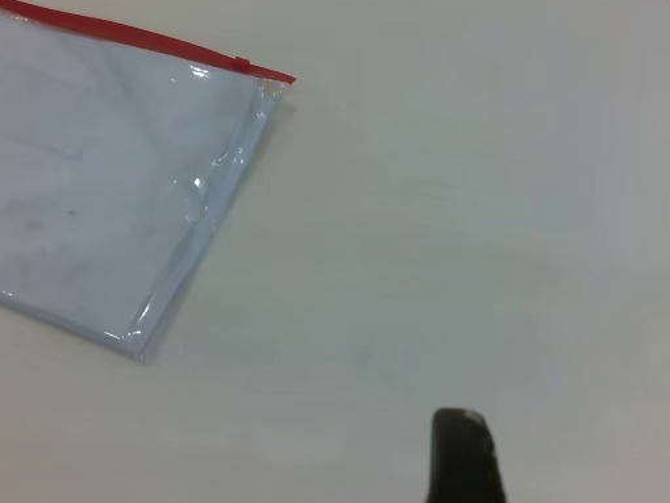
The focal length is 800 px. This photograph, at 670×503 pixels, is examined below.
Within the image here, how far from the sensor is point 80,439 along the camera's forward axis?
0.461m

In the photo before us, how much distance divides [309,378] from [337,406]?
2.4 centimetres

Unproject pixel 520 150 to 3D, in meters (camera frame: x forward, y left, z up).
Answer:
(0.585, -0.135, 0.073)

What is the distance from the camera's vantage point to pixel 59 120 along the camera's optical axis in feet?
1.877

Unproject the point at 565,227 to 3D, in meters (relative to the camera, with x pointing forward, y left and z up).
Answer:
(0.554, -0.158, 0.017)

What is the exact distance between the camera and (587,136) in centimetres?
59.6

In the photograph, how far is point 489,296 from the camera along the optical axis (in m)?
0.523

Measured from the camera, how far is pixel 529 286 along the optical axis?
0.529 m

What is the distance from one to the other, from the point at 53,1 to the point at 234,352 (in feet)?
1.094

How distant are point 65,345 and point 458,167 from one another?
291 millimetres

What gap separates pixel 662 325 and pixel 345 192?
8.85 inches

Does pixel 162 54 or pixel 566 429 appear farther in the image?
pixel 162 54

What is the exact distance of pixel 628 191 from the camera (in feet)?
1.881

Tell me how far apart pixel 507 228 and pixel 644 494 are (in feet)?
0.610

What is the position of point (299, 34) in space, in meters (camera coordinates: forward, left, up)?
(0.628, 0.028, 0.170)

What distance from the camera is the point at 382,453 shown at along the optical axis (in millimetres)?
468

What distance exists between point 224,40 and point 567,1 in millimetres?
284

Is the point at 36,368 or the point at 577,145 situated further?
the point at 577,145

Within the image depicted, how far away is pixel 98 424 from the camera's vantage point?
0.466m

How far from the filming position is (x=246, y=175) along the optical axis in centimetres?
55.9

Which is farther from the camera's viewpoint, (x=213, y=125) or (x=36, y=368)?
(x=213, y=125)
